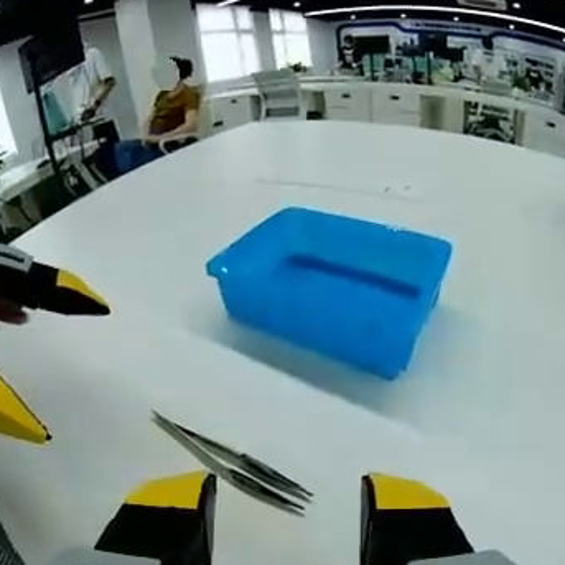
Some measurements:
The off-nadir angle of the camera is 54 deg.
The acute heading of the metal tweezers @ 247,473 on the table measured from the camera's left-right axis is 33 deg.
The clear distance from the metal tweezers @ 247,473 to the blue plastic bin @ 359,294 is 88 mm.
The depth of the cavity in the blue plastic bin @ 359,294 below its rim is 49 mm.
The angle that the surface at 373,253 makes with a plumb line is 11 deg.
